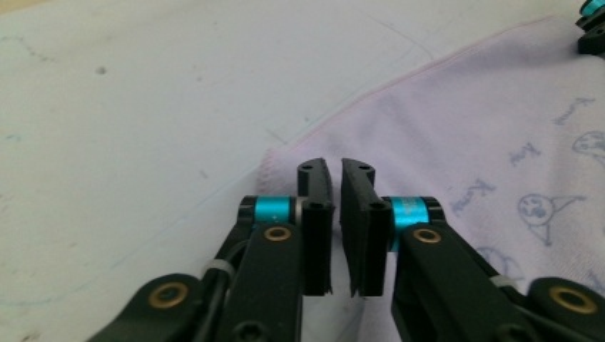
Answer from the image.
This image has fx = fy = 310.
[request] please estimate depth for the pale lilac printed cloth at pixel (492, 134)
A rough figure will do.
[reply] Roughly 18cm
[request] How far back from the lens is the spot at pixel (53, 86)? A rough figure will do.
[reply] Roughly 17cm
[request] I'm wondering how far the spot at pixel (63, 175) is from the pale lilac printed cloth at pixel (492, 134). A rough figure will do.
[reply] Roughly 23cm
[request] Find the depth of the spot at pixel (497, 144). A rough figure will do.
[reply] Roughly 18cm
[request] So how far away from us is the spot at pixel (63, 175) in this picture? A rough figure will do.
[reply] Roughly 14cm
